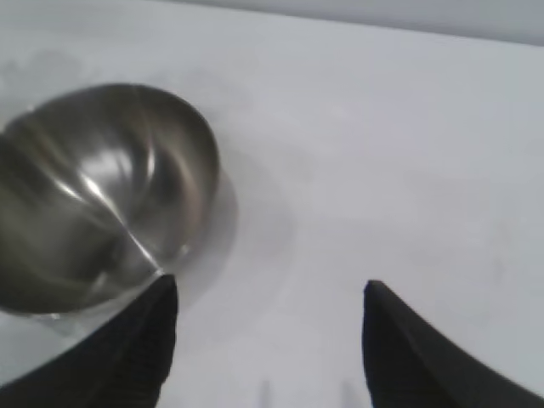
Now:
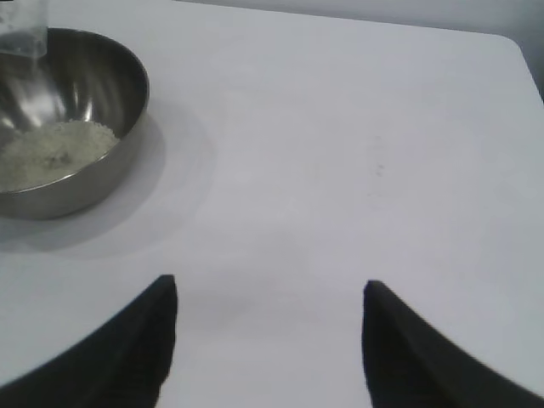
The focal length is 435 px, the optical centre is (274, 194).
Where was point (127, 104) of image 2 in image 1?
[188, 167]
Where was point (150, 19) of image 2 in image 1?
[224, 37]
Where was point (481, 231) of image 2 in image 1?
out of view
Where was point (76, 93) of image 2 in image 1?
[138, 148]
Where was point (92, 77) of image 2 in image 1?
[154, 133]
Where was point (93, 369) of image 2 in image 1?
on the gripper
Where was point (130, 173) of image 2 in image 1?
[189, 247]
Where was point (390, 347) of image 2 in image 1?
on the gripper
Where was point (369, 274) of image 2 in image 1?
out of view
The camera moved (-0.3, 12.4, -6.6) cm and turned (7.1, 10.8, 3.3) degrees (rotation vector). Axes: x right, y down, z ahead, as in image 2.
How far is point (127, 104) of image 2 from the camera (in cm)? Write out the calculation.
Same point in image 1: (188, 167)
Lens distortion: small
Without the rotation = (188, 167) rotated by (-7.1, -10.8, -3.3) degrees = (98, 229)
Parallax in y = 229 - 104 = 125 px
Pixels from centre = 229 - 194 = 35 px
Depth = (focal length × move down - pixels from centre × move ahead) / parallax = (435 × 12.4 - 35 × (-6.6)) / 125 = (5394 - (-231)) / 125 = 5625 / 125 = 45.0 cm
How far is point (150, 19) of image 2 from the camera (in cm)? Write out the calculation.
Same point in image 1: (224, 37)
Lens distortion: small
Without the rotation = (224, 37) rotated by (-7.1, -10.8, -3.3) degrees = (134, 96)
Parallax in y = 96 - 19 = 77 px
Pixels from centre = 96 - 194 = -98 px
Depth = (focal length × move down - pixels from centre × move ahead) / parallax = (435 × 12.4 - (-98) × (-6.6)) / 77 = (5394 - 646.8) / 77 = 4747.2 / 77 = 61.7 cm
